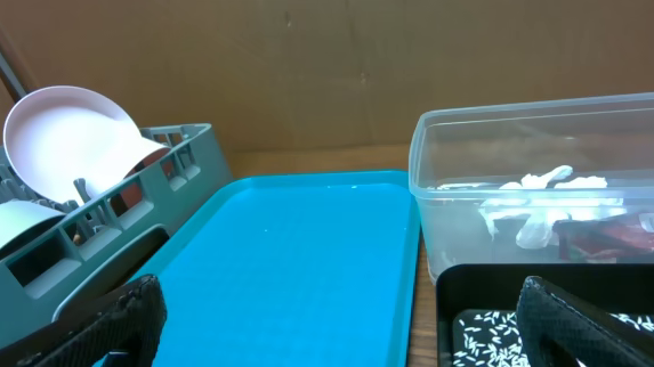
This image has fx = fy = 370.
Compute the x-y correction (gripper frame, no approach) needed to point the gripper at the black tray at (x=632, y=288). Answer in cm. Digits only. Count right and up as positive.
[21, -13]

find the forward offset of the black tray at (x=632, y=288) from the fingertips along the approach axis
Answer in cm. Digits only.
14

